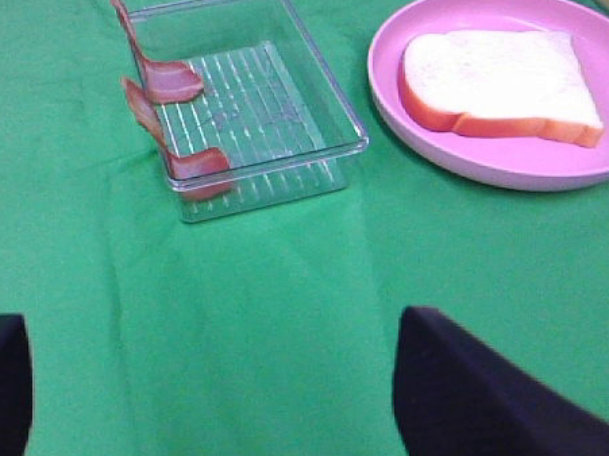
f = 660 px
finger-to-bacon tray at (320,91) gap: 39.3 cm
